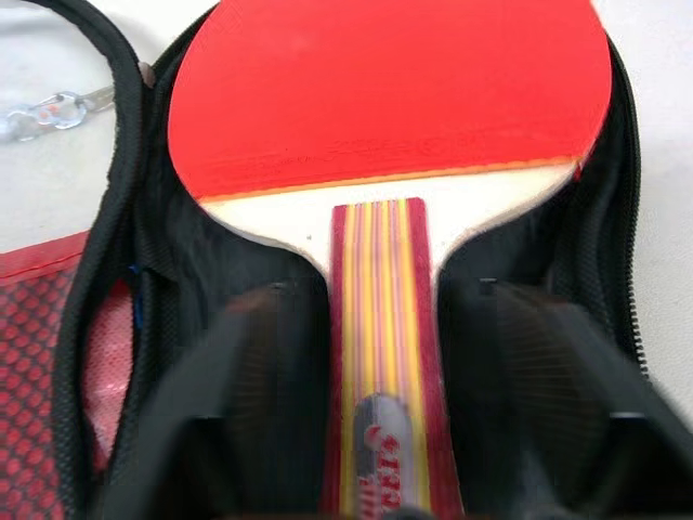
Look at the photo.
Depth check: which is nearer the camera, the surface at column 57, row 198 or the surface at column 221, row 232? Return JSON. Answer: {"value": "surface at column 221, row 232"}
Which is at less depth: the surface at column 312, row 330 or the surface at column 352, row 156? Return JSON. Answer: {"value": "surface at column 312, row 330"}
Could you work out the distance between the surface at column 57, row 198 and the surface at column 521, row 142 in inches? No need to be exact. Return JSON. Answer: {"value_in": 6}
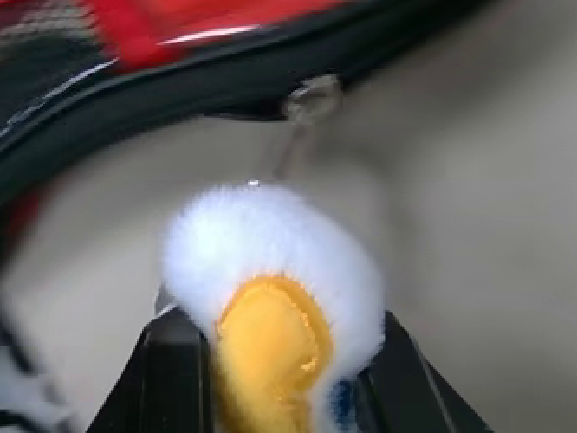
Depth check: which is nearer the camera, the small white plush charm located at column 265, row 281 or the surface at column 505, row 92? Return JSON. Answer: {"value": "small white plush charm located at column 265, row 281"}
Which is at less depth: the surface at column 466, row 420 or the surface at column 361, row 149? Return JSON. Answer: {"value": "surface at column 466, row 420"}
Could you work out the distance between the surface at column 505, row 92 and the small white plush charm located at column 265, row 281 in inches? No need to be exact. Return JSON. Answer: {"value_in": 4}
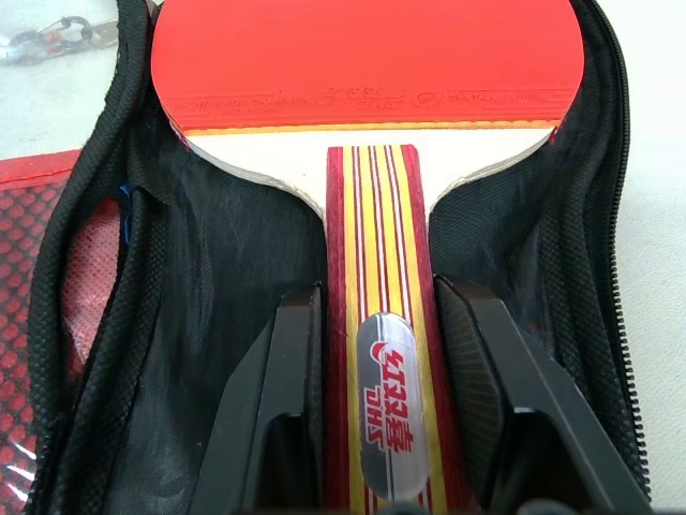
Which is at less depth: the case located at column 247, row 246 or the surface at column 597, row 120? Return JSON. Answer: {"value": "case located at column 247, row 246"}
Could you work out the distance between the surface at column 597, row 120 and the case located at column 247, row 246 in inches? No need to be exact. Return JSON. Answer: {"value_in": 5}
